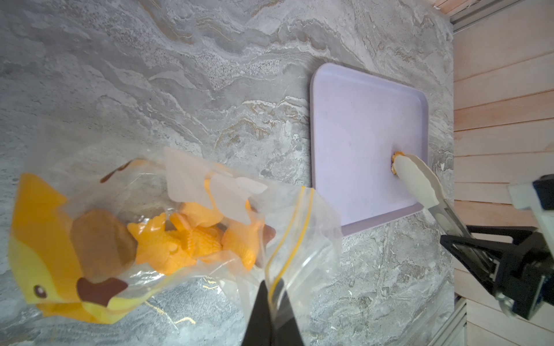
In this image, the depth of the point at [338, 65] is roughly 26.2 cm.
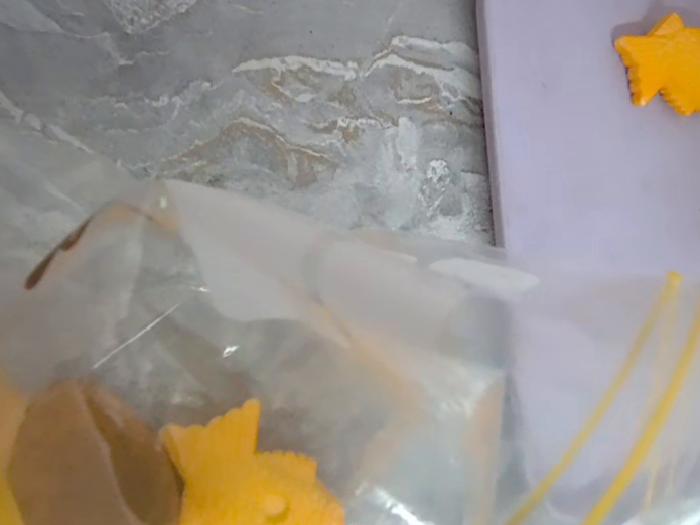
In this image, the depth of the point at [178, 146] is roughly 21.6 cm.
